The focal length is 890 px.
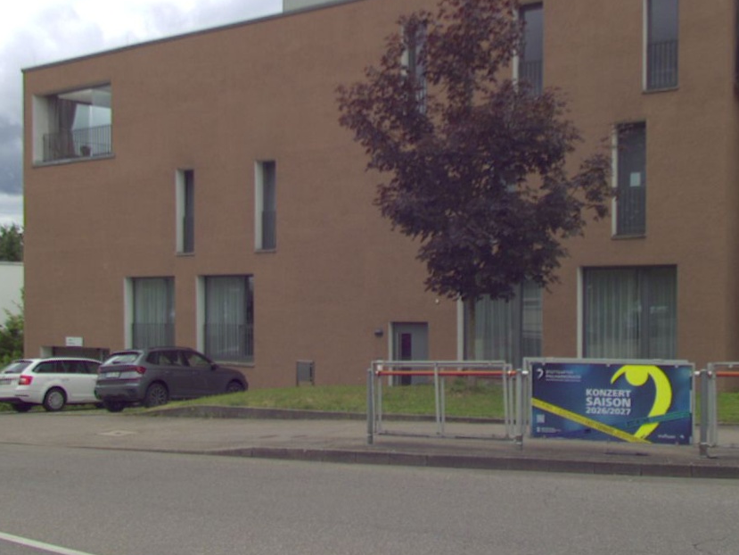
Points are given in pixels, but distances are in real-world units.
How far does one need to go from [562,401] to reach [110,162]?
72.2 feet

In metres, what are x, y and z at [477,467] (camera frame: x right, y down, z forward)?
(1.25, 2.15, 10.34)

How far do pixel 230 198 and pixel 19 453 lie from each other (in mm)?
13314

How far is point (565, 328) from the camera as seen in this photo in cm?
2124

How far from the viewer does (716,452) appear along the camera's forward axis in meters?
10.3

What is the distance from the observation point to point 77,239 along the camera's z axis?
1172 inches

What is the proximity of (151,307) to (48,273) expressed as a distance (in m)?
4.44

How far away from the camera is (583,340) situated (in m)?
21.3

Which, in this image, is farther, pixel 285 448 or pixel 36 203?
pixel 36 203

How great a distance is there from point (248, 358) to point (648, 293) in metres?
11.8

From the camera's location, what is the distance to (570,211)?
1519 centimetres

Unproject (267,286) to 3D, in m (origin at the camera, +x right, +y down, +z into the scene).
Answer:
(-2.96, 0.26, 25.70)

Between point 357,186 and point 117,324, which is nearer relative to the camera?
point 357,186

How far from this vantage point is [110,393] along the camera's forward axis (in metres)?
20.7

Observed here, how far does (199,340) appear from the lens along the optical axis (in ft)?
89.0

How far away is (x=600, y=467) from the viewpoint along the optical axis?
9.83 metres

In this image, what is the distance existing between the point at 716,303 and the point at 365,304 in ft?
29.1

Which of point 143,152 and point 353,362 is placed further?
point 143,152

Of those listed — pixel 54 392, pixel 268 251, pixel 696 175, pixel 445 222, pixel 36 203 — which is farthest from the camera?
pixel 36 203

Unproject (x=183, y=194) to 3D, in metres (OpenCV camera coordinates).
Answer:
(-5.86, -2.49, 27.78)

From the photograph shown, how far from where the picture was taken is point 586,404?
10414mm

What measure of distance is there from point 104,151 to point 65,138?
118 inches

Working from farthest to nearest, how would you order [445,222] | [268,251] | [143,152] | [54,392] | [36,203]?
[36,203]
[143,152]
[268,251]
[54,392]
[445,222]
